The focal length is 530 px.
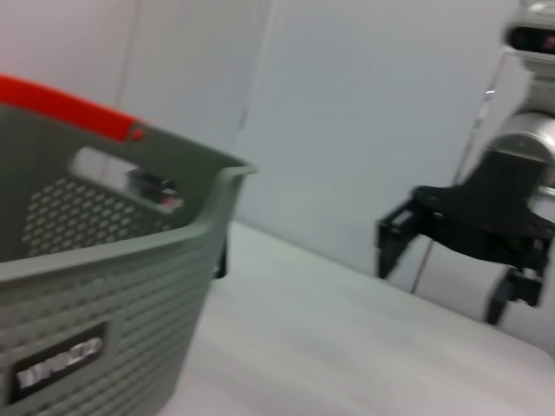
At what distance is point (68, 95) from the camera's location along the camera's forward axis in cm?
45.0

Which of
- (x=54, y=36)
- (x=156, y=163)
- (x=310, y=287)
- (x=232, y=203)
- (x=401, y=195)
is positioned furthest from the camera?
(x=401, y=195)

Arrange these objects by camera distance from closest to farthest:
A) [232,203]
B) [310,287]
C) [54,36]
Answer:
[232,203] → [54,36] → [310,287]

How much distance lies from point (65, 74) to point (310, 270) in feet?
1.46

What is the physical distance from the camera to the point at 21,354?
0.703ft

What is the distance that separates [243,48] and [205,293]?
574mm

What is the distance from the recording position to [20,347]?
0.21 metres

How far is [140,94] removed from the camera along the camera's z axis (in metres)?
0.64

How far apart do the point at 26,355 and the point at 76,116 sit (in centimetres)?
27.6

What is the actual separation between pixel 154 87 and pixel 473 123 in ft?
1.54

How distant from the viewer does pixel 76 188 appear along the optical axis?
0.45 metres

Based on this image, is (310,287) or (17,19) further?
(310,287)

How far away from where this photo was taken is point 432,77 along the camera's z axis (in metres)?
0.82

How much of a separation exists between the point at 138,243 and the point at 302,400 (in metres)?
0.26

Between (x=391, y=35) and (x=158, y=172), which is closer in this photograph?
(x=158, y=172)

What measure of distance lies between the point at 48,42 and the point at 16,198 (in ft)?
0.49

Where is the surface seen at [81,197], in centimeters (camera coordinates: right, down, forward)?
(-16.2, -1.2, 45.2)

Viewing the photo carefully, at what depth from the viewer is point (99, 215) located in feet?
1.47

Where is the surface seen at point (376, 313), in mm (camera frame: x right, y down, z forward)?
(142, 138, 716)

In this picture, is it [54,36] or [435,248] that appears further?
[435,248]

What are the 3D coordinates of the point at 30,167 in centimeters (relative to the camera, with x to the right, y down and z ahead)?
(-20.8, -3.8, 46.0)

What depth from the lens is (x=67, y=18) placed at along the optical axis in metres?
0.51

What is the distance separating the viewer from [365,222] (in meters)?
0.87
